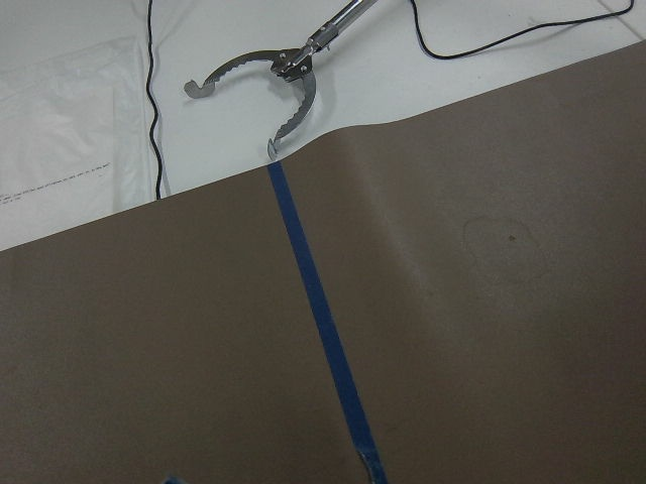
Operator: what depth is the point at (137, 40) at
Robot: 61.6cm
Operator: what depth is the point at (383, 235) at
Robot: 29.2cm
Operator: what depth is the point at (181, 305) at
Robot: 28.7cm
